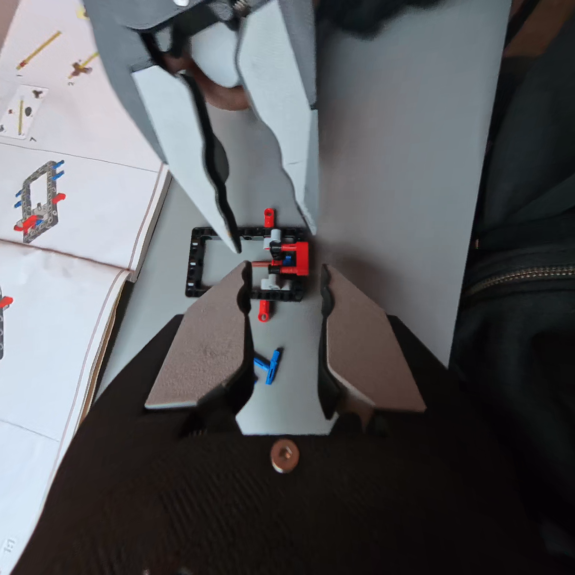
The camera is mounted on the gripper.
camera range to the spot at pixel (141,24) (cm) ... 10.2
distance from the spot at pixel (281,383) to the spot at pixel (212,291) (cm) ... 10.0
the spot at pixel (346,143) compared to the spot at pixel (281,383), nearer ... spot at pixel (281,383)
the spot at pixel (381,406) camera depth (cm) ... 6.3
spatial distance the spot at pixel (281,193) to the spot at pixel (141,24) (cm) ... 11.7
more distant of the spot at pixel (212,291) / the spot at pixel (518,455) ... spot at pixel (518,455)
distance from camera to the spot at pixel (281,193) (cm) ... 19.8
